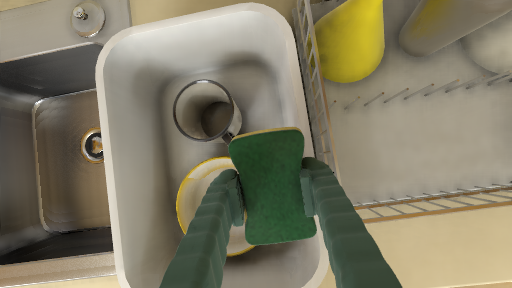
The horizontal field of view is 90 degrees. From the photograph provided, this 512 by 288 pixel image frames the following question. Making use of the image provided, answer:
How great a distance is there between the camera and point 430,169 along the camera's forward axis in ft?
1.26

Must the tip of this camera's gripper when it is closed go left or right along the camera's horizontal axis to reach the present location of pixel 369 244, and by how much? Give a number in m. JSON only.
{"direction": "right", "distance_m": 0.032}

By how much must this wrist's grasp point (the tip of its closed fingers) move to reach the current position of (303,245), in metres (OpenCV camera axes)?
(0.051, 0.100, 0.121)

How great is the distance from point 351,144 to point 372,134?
3.5 centimetres

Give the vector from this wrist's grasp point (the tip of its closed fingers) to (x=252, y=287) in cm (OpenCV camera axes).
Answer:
(-1.8, 13.5, 8.0)

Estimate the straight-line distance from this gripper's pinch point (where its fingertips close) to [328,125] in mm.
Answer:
112

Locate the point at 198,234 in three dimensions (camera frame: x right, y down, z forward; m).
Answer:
(-0.030, 0.048, 0.136)

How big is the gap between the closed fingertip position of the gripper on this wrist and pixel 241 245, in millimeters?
179

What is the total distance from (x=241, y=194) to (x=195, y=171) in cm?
16.7

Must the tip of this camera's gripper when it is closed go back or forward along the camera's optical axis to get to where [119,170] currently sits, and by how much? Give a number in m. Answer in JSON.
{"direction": "forward", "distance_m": 0.099}

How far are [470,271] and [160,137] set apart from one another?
51.7cm

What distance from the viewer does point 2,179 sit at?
0.57 meters

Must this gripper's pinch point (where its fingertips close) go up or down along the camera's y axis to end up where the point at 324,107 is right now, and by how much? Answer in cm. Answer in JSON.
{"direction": "up", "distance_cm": 8.0}

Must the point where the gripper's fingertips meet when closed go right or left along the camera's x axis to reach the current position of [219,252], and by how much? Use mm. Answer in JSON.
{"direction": "left", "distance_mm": 33}

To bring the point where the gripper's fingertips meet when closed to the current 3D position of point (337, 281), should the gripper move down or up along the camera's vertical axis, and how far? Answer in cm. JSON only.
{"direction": "down", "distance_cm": 1.8}

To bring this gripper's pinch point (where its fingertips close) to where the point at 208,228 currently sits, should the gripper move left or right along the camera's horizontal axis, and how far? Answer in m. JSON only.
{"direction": "left", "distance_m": 0.040}

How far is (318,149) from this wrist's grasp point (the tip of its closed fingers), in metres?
0.20

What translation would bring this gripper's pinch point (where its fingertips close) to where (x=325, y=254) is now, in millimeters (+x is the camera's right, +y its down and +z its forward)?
(64, 85, 57)

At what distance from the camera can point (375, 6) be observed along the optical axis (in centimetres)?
28.3

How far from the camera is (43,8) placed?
47.8cm
